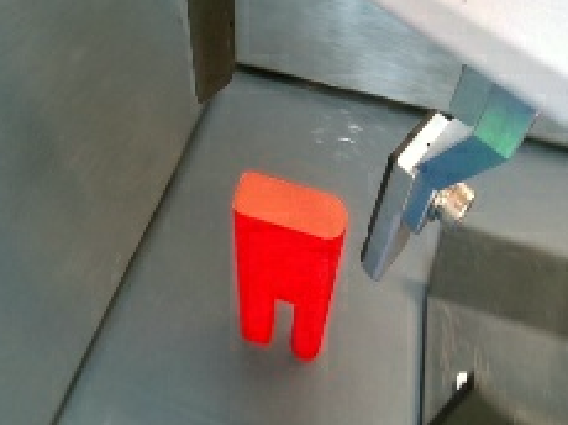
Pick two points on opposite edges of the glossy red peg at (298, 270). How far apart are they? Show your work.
True span: about 4.9 cm
Edge pixels: (239, 257), (335, 278)
Span in the image = sqrt((335 - 239)^2 + (278 - 257)^2) = 98 px
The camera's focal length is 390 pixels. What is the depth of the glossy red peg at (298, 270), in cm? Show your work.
Depth = focal length * true span / span in the image = 390 * 4.9 / 98 = 19.5 cm
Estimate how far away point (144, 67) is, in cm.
31.0
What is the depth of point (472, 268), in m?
0.255
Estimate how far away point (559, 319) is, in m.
0.248
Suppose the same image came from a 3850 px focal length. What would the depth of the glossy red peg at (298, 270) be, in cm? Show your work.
Depth = focal length * true span / span in the image = 3850 * 4.9 / 98 = 192.5 cm
